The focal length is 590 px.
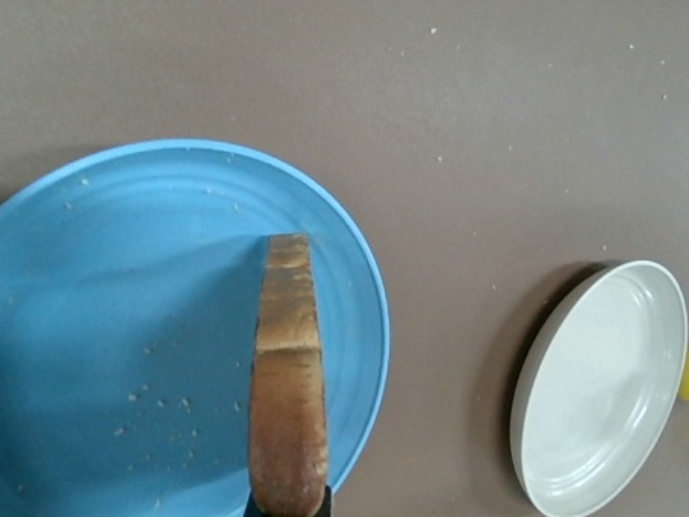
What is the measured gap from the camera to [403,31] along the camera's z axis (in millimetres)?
296

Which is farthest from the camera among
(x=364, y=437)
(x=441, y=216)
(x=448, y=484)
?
(x=448, y=484)

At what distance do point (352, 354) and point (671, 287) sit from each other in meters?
0.298

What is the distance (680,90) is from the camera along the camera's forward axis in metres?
0.447

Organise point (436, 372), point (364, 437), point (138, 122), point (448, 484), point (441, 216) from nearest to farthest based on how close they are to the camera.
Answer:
point (138, 122) < point (364, 437) < point (441, 216) < point (436, 372) < point (448, 484)

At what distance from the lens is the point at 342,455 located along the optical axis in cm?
29.2

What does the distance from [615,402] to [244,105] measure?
0.390m

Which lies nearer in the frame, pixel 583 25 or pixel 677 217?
pixel 583 25

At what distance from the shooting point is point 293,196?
250 millimetres

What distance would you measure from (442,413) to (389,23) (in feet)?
0.747

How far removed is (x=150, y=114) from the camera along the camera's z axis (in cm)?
23.4

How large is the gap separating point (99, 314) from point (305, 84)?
135mm

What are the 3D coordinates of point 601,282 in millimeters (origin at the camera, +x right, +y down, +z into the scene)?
(183, 18, 422)

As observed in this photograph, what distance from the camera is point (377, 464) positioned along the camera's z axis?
0.343 meters

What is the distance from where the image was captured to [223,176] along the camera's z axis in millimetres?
238

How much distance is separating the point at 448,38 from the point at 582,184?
15.3 centimetres

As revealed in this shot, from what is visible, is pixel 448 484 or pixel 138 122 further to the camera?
pixel 448 484

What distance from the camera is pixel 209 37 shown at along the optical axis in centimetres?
24.2

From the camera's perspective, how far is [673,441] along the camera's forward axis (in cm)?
56.9

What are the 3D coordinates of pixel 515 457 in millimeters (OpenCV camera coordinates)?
(116, 135, 394)

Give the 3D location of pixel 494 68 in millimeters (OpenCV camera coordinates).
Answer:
(83, -105, 335)

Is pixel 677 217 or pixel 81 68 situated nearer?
pixel 81 68

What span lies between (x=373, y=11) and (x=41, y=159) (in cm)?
16.3
